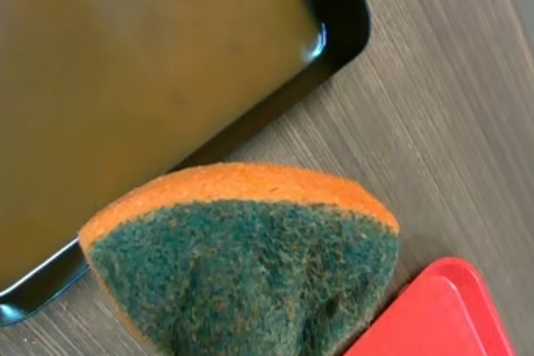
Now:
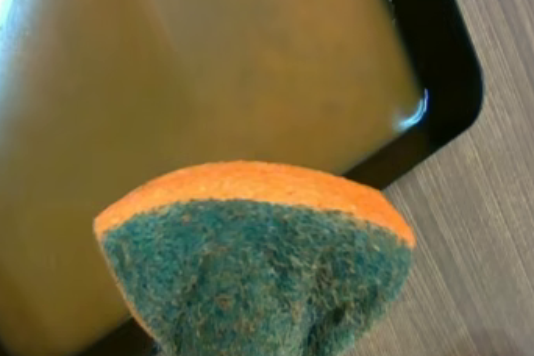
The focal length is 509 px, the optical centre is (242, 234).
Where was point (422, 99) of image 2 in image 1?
[320, 32]
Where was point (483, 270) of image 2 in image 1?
[398, 189]
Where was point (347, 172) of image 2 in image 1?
[259, 105]
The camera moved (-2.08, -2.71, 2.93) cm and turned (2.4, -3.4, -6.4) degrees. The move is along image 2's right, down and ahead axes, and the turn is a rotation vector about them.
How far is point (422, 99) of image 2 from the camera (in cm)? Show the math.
Match in image 1: (320, 32)
Lens distortion: small
Without the rotation = (320, 32) rotated by (-2.4, 3.4, 6.4) degrees = (371, 66)
Parallax in x = 371 - 422 = -51 px
Pixels from centre = 371 - 242 = 129 px
Depth = (focal length * move right - pixels from centre * move ahead) / parallax = (509 * (-2.08) - 129 * 2.93) / (-51) = (-1058.72 - 377.97) / (-51) = -1436.69 / (-51) = 28.2 cm
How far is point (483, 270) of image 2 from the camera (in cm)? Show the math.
Match in image 1: (398, 189)
Lens distortion: small
Without the rotation = (398, 189) rotated by (-2.4, 3.4, 6.4) degrees = (434, 229)
Parallax in x = 434 - 483 = -49 px
Pixels from centre = 434 - 242 = 192 px
Depth = (focal length * move right - pixels from centre * move ahead) / parallax = (509 * (-2.08) - 192 * 2.93) / (-49) = (-1058.72 - 562.56) / (-49) = -1621.28 / (-49) = 33.1 cm
